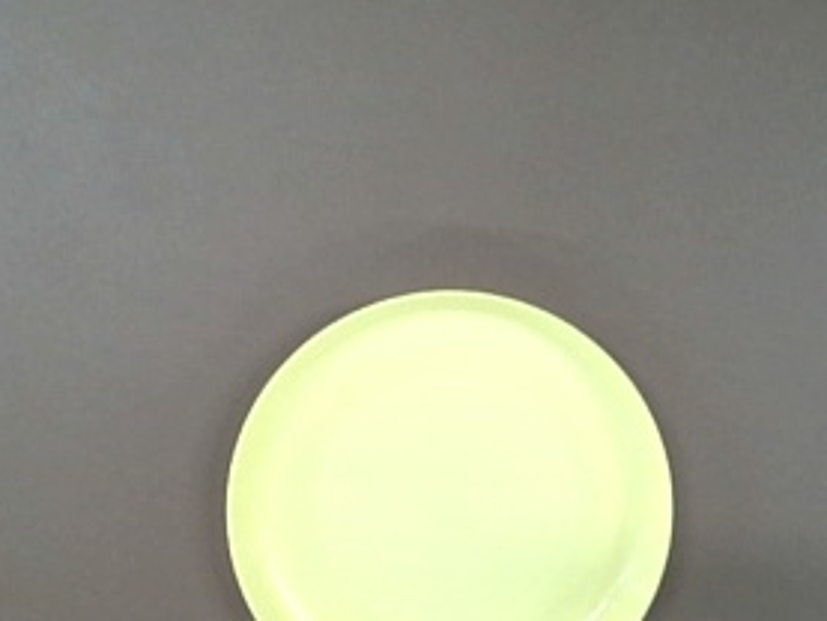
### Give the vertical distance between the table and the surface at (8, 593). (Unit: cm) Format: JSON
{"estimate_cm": 0.0}

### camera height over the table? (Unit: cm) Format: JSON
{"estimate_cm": 49.5}

